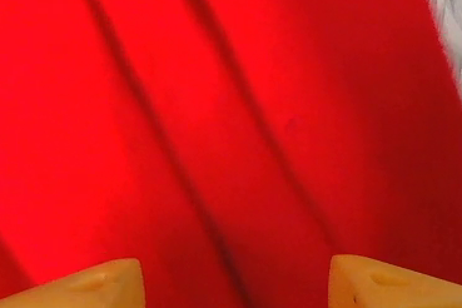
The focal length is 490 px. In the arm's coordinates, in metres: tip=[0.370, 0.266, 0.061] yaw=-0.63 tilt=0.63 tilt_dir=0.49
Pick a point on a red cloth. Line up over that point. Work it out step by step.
Red cloth: at (132, 28)
Spot straight below the gripper: (182, 238)
Offset right in the image ≈ -0.015 m
Offset up in the image ≈ 0.062 m
Image right, in the arm's axes = (cos(yaw), sin(yaw)) = (cos(-0.63), sin(-0.63)) = (0.808, -0.589)
Image up, in the arm's axes = (-sin(yaw), cos(yaw)) = (0.589, 0.808)
Move = offset right × image right + offset up × image up = -0.015 × (0.808, -0.589) + 0.062 × (0.589, 0.808) = (0.024, 0.059) m
New position = tip + move = (0.370, 0.266) + (0.024, 0.059) = (0.394, 0.325) m
Distance to move = √(0.024² + 0.059²) = 0.064 m
Lined up before moving (within 0.02 m)? 0.064 ≥ 0.02, so no
